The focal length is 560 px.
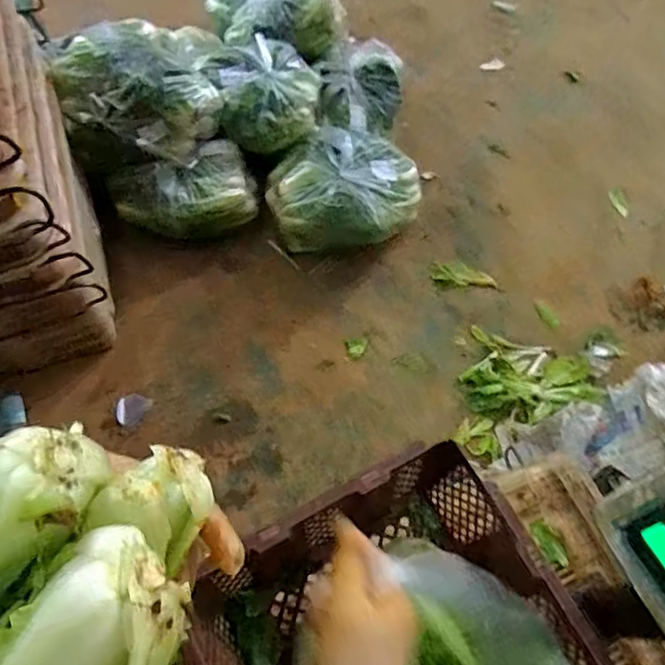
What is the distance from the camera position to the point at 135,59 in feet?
3.973

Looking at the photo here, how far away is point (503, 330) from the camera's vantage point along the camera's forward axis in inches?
55.86

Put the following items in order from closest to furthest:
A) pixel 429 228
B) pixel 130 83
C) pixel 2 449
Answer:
1. pixel 2 449
2. pixel 130 83
3. pixel 429 228

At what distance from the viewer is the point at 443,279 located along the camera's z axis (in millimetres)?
1481

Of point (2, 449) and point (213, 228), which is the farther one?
point (213, 228)

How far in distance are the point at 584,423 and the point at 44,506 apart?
39.84 inches

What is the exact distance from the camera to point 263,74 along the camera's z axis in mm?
1410

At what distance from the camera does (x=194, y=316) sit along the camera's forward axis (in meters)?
1.410

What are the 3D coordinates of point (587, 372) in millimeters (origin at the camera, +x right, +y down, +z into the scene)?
(622, 99, 1366)

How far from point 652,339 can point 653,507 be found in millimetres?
1117

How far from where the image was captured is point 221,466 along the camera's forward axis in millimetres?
1240

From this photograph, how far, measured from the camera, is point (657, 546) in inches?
18.28

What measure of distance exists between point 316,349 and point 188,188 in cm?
50.9

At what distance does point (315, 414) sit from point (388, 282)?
0.389 meters

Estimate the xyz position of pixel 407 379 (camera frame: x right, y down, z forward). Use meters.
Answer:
(0.189, 0.118, 1.403)

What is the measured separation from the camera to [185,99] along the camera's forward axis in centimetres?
129.0

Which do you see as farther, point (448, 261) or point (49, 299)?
point (448, 261)

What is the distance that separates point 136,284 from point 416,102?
1.030 meters

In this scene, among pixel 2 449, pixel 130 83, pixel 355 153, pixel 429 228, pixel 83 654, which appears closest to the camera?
pixel 83 654

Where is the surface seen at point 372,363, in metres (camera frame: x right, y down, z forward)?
(0.104, 0.080, 1.436)

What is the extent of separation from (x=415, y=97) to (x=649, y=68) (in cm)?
77.4

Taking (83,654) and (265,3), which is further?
(265,3)

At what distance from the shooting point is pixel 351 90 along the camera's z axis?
1.518 meters
